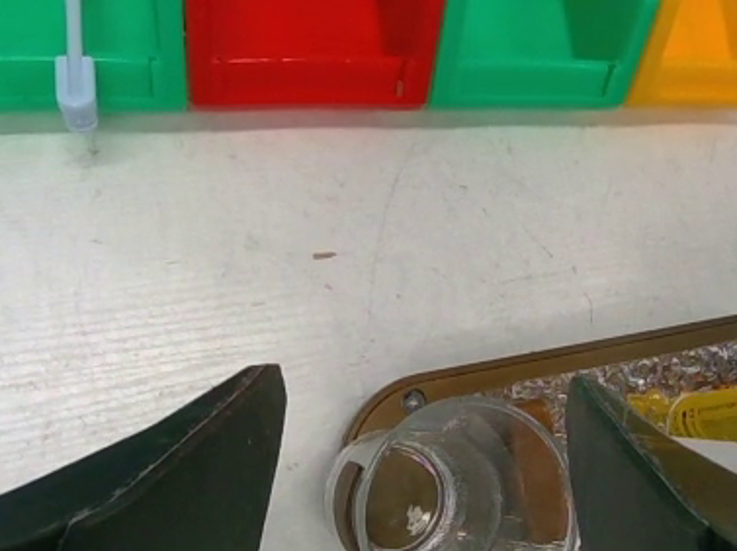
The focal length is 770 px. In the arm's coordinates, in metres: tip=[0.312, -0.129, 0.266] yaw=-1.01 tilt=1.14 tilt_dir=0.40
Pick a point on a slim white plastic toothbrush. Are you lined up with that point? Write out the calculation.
Slim white plastic toothbrush: at (75, 71)
Going straight down, the gripper lands at: (275, 440)
Gap right in the image ≈ -0.102 m
Gap up in the image ≈ 0.151 m
Image right, in the arm's axes = (cos(yaw), sin(yaw)) = (cos(-1.01), sin(-1.01)) = (0.532, -0.847)
Image up, in the arm's axes = (-sin(yaw), cos(yaw)) = (0.847, 0.532)
Move = gap right * image right + gap up * image up = -0.102 * (0.532, -0.847) + 0.151 * (0.847, 0.532) = (0.074, 0.167) m
New position = tip + move = (0.312, -0.129) + (0.074, 0.167) = (0.386, 0.038) m
Length of the move = sqrt(0.074^2 + 0.167^2) = 0.183 m
Lined up (within 0.02 m)? 0.183 >= 0.02, so no
